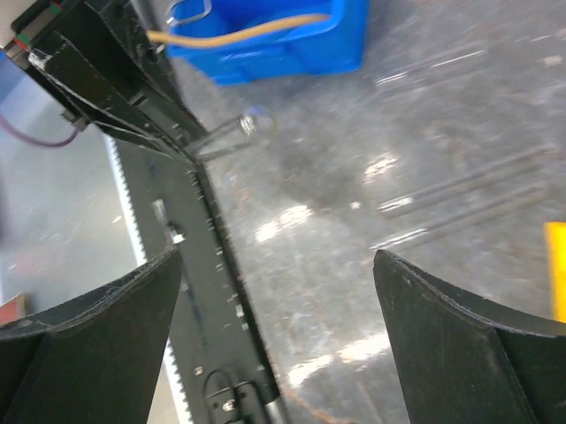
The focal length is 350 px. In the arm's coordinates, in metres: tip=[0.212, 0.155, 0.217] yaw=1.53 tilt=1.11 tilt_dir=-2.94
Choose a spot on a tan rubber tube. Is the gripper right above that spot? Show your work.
Tan rubber tube: pixel (302, 19)
Spot straight below the gripper: (369, 270)
Error right in the picture ≈ -0.029 m
Error up in the picture ≈ 0.215 m
Picture right, in the arm's axes = (cos(yaw), sin(yaw)) = (cos(1.53), sin(1.53)) = (0.041, 0.999)
Picture up, in the arm's axes = (-sin(yaw), cos(yaw)) = (-0.999, 0.041)
Move = error right × picture right + error up × picture up = -0.029 × (0.041, 0.999) + 0.215 × (-0.999, 0.041) = (-0.216, -0.020) m
New position = tip + move = (0.212, 0.155) + (-0.216, -0.020) = (-0.004, 0.135) m
Length of the move = √((-0.216)² + (-0.020)²) = 0.217 m
Lined up (within 0.02 m)? 0.217 ≥ 0.02, so no
